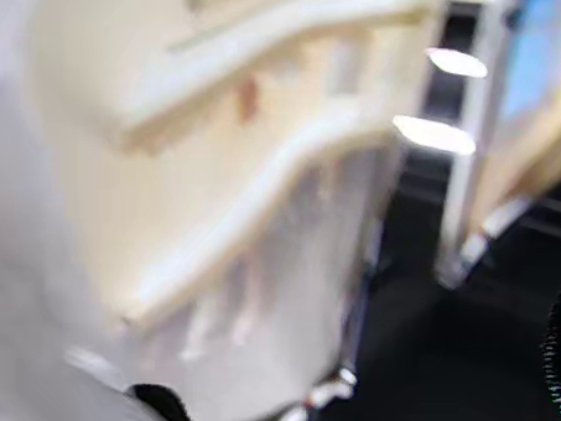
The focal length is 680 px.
Question: is the point at 68,139 nearer to camera compared to the point at 216,175
Write 1 for yes and 0 for no.
Answer: 1

Question: What's the depth to the point at 503,417? In mm, please. Answer in a sentence.
Answer: Looking through the camera, the point at 503,417 is about 3035mm away.

Question: Of the point at 253,20 and the point at 98,87, which is a longer way from the camera? Answer in a sentence.
Answer: In terms of distance to the camera, between the point at 253,20 and the point at 98,87 the larger belongs to the point at 253,20.

Question: Find the distance between the point at 93,17 and the camera. In mm, please. Answer in a sentence.
Answer: Measured from the camera, the point at 93,17 is 550mm away.

